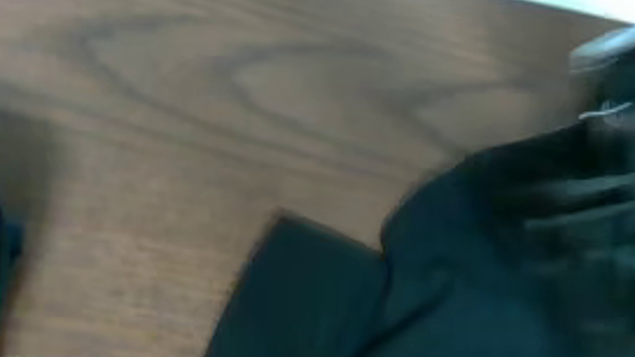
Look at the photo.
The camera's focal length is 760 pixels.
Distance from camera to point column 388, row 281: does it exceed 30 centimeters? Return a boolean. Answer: True
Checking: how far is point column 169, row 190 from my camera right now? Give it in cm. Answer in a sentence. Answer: The depth of point column 169, row 190 is 43.2 centimeters.
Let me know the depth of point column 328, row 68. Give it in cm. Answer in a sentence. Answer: In this image, the depth of point column 328, row 68 is roughly 48.1 centimeters.
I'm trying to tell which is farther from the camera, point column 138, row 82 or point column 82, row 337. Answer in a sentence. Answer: Comparing how far point column 138, row 82 and point column 82, row 337 are from the camera, the farther is point column 138, row 82.
